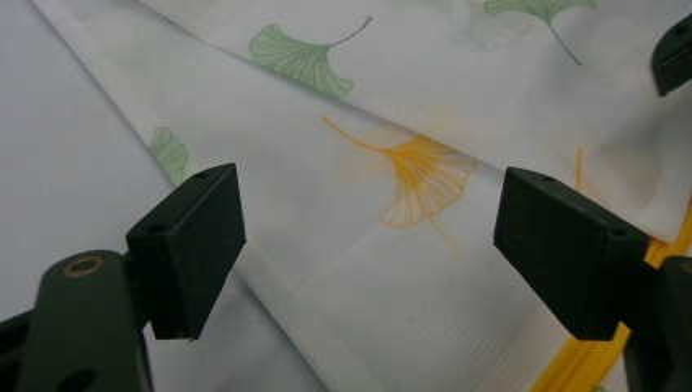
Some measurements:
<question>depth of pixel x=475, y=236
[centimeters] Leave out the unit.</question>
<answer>12.2</answer>
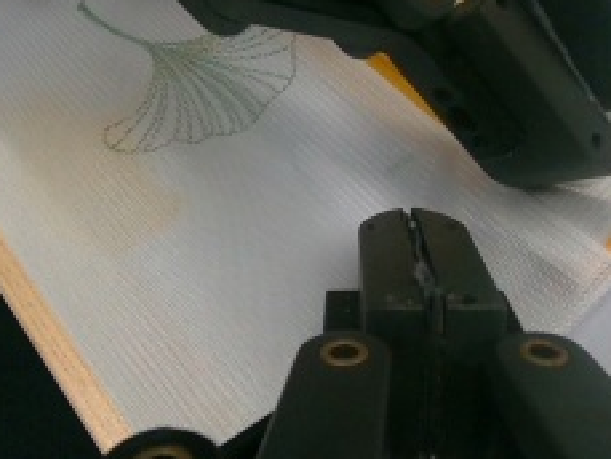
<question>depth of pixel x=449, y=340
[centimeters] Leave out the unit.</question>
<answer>6.8</answer>
